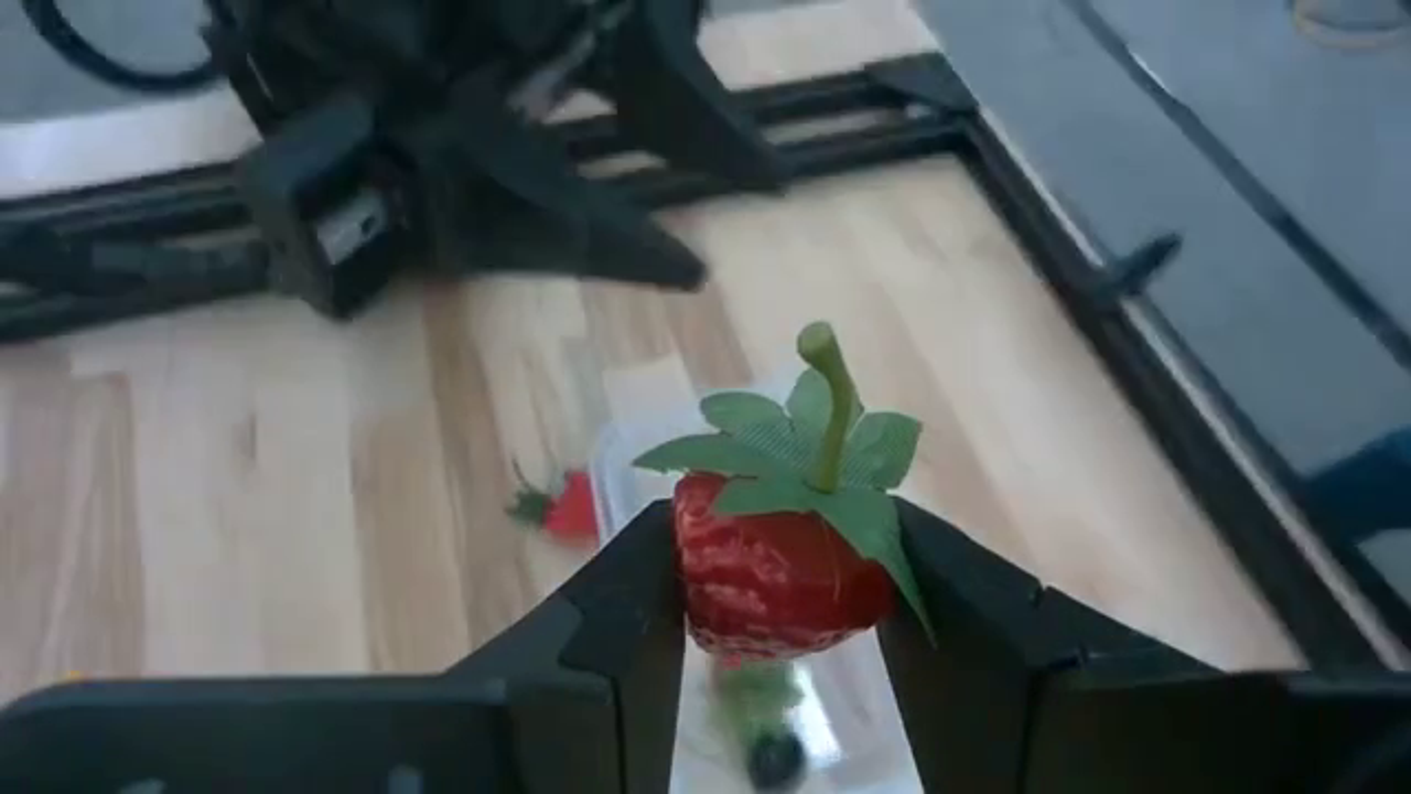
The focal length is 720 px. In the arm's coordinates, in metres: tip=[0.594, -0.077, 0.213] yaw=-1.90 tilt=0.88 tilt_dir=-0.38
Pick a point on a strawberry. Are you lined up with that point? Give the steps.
Strawberry: pixel (777, 561)
Where the gripper would land, going straight down: (776, 523)
Error right in the picture ≈ -0.003 m
Error up in the picture ≈ -0.012 m
Picture right, in the arm's axes = (cos(yaw), sin(yaw)) = (cos(-1.90), sin(-1.90)) = (-0.323, -0.946)
Picture up, in the arm's axes = (-sin(yaw), cos(yaw)) = (0.946, -0.323)
Move = error right * picture right + error up * picture up = -0.003 * (-0.323, -0.946) + (-0.012) * (0.946, -0.323) = (-0.010, 0.007) m
Goal = tip + move = (0.594, -0.077) + (-0.010, 0.007) = (0.584, -0.070) m
Distance to move = sqrt((-0.010)^2 + 0.007^2) = 0.012 m
Lined up (within 0.02 m)? 0.012 < 0.02, so yes
